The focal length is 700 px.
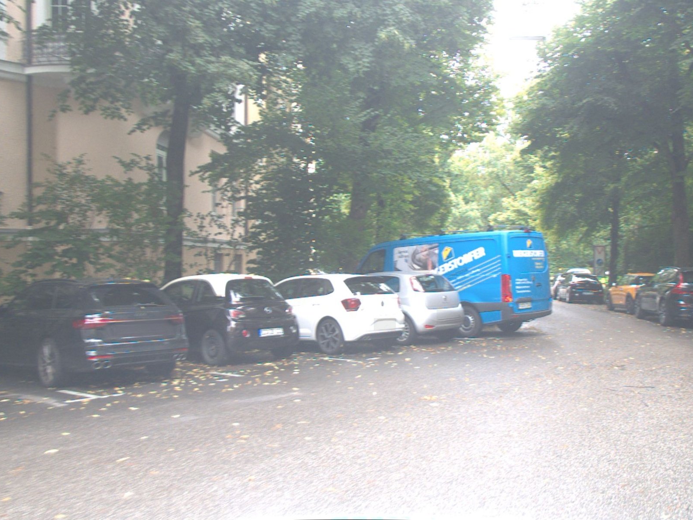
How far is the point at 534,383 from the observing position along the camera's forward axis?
371 inches

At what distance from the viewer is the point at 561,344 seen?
14.5 metres

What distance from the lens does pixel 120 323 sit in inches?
361

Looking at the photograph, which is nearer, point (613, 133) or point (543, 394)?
point (543, 394)

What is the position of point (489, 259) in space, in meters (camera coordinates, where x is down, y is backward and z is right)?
(-0.02, -15.51, 3.16)

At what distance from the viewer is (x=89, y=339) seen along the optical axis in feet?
29.4

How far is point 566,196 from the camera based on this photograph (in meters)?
39.3

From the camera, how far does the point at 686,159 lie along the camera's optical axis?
31641mm

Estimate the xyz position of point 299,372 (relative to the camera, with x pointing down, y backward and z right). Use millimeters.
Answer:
(1576, -10328, -697)

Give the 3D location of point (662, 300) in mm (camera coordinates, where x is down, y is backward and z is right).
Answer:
(1151, -20492, 9280)

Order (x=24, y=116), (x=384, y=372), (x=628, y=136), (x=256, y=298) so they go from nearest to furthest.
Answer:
(x=384, y=372) → (x=256, y=298) → (x=24, y=116) → (x=628, y=136)

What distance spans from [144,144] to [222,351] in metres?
11.2

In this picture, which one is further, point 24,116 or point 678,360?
point 24,116

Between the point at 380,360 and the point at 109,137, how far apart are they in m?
11.4

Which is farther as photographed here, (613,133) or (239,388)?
(613,133)

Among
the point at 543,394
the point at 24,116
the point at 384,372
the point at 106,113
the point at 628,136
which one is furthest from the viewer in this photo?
the point at 628,136

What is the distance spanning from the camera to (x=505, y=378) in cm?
981

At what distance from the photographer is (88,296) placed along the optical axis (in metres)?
9.25

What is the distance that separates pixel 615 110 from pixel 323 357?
74.6 feet

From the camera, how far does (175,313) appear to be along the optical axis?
9726 mm

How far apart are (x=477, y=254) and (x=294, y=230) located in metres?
4.73

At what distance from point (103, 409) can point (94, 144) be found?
13.3 meters

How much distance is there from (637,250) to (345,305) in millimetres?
26221
